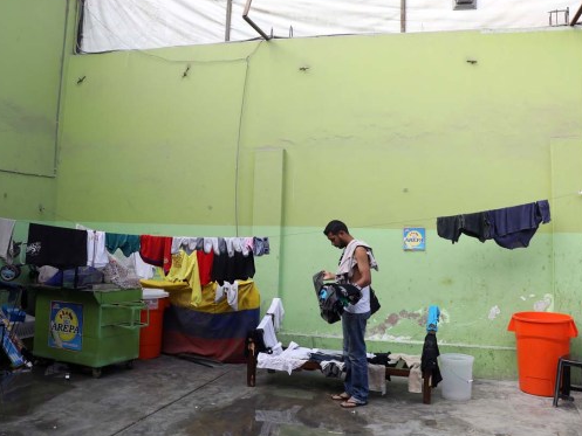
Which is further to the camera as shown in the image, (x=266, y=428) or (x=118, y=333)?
(x=118, y=333)

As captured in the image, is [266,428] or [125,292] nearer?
[266,428]

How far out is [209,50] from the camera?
8677 mm

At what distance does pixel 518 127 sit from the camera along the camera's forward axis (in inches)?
294

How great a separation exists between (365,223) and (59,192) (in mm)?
5191

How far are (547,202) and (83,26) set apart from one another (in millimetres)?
7994

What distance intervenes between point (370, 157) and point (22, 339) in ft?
18.1

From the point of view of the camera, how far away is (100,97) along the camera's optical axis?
30.1 ft

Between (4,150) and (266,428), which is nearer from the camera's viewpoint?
(266,428)

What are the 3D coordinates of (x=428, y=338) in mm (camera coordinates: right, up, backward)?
(1488, -1309, -5986)

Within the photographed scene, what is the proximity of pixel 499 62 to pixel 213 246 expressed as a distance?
4.64m

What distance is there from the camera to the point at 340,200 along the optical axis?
792 centimetres

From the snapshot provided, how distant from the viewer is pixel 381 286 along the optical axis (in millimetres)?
7687

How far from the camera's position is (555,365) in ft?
21.0

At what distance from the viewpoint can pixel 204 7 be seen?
899cm

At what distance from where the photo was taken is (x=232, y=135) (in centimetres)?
844

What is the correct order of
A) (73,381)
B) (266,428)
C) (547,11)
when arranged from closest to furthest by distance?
(266,428)
(73,381)
(547,11)

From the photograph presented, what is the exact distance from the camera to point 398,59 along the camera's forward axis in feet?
25.9

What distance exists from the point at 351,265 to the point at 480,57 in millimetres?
3836

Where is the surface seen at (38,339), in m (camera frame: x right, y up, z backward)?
(-3.27, -1.58, -7.11)

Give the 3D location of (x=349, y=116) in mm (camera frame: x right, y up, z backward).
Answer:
(852, 1484, -8006)

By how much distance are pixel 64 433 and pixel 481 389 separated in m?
4.71

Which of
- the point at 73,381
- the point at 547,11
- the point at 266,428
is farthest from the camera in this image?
the point at 547,11
